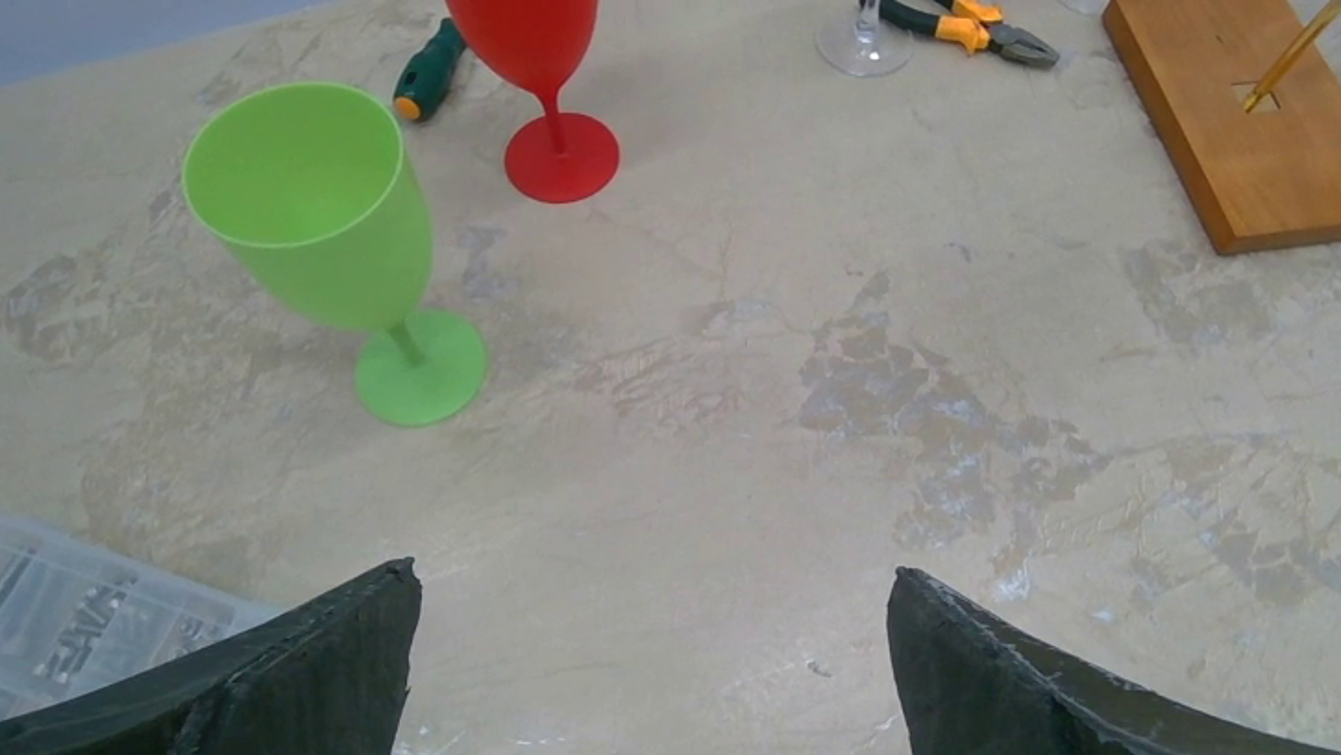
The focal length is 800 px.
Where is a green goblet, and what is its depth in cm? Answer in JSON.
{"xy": [300, 184], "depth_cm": 34.9}
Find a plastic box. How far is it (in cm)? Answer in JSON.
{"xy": [39, 618], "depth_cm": 38.8}
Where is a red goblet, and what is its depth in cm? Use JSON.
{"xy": [529, 37], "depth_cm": 39.2}
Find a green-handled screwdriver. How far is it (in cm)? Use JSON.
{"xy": [431, 69], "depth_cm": 51.7}
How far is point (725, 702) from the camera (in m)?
0.386
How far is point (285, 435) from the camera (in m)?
0.438
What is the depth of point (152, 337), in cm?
46.1
